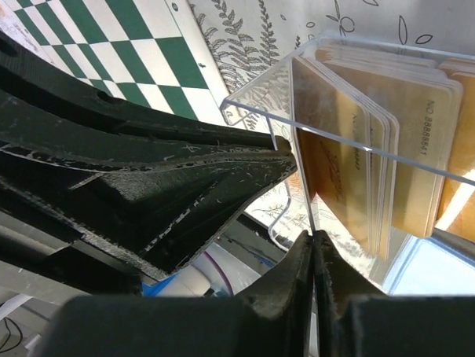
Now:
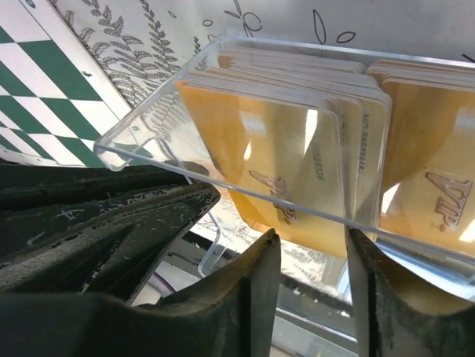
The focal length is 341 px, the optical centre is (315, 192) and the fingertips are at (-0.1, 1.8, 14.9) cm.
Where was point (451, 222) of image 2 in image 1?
out of view
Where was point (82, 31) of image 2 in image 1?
[207, 29]
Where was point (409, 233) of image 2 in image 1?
[459, 224]
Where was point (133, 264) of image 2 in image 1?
[219, 210]
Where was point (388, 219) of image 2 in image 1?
[442, 209]
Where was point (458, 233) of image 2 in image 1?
out of view
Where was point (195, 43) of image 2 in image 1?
[297, 41]
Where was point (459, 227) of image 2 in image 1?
out of view
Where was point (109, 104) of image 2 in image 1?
[213, 92]
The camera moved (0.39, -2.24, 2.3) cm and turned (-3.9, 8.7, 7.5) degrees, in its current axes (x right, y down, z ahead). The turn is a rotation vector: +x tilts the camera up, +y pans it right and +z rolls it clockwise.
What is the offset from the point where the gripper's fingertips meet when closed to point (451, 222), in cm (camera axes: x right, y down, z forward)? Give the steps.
In image 1: out of view, so can't triangulate
Estimated depth ≈ 13.3 cm
Right of the camera = (x - centre x) * depth / focal length = (451 - 315) * 13.3 / 341 = 5.3 cm
Down from the camera = (y - centre y) * depth / focal length = (222 - 192) * 13.3 / 341 = 1.2 cm
Offset = (right, down, depth) - fingertips = (5.3, 1.2, 13.3) - (-0.1, 1.8, 14.9) = (5.4, -0.6, -1.6) cm
Between the fingers? no
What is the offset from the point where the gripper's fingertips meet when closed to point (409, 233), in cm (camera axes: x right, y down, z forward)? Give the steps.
In image 1: (459, 224)
Lens distortion: small
With the camera's turn undone = (459, 224) rotated by (3.9, -8.7, -7.5) degrees = (402, 185)
Parallax in y = 185 - 233 = -48 px
Pixels from centre = 185 - 192 = -7 px
Depth = (focal length * move down - pixels from centre * move ahead) / parallax = (341 * (-2.24) - (-7) * 2.3) / (-48) = (-763.84 - (-16.1)) / (-48) = -747.74 / (-48) = 15.6 cm
Right of the camera = (x - centre x) * depth / focal length = (409 - 315) * 15.6 / 341 = 4.3 cm
Down from the camera = (y - centre y) * depth / focal length = (233 - 192) * 15.6 / 341 = 1.9 cm
Offset = (right, down, depth) - fingertips = (4.3, 1.9, 15.6) - (-0.1, 1.8, 14.9) = (4.4, 0.1, 0.7) cm
Between the fingers? maybe
